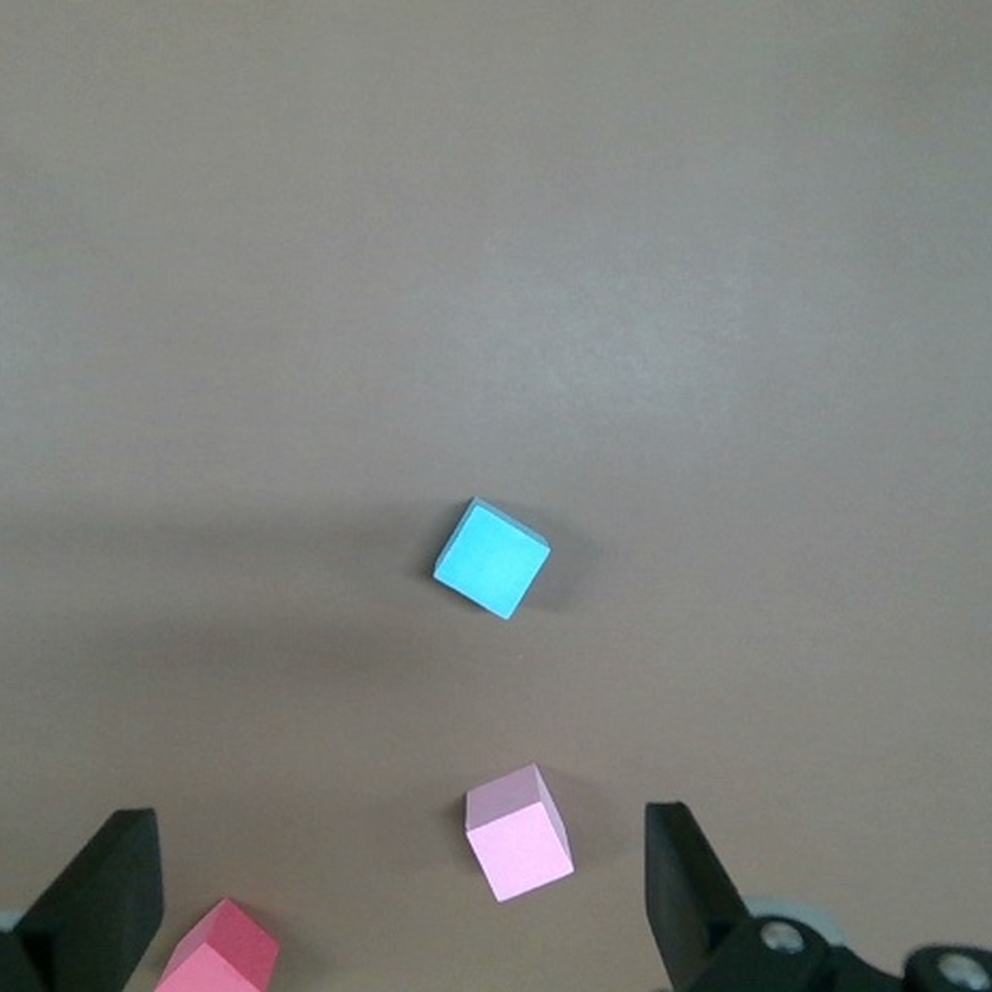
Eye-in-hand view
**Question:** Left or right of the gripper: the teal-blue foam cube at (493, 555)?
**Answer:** Right

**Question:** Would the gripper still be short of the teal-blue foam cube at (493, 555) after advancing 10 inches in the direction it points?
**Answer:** Yes

